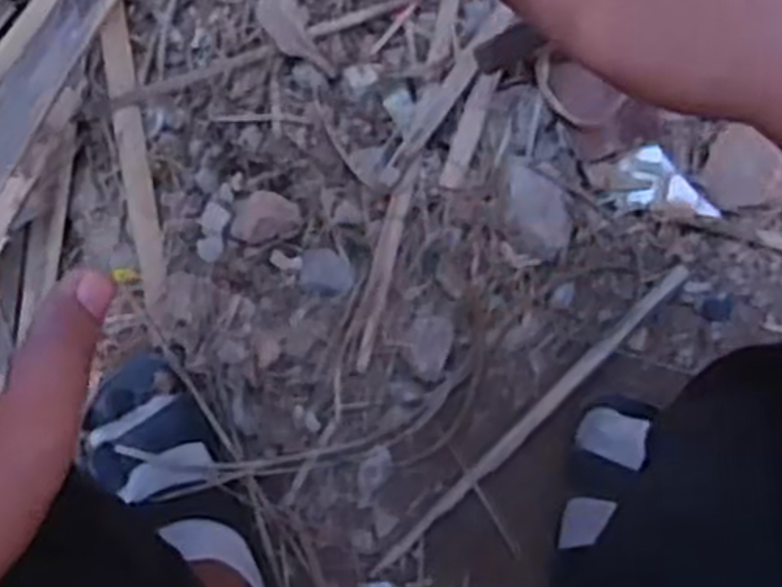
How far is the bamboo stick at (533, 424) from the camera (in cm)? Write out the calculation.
Endpoints: (374, 575), (687, 268)
Physical span ≈ 32.5 cm
Span in the image = sqrt((687 - 374)^2 + (575 - 268)^2) = 438 px
Focal length ≈ 1060 px
Distance = focal length * physical span / span in the image = 1060 * 32.5 / 438 = 78.7 cm
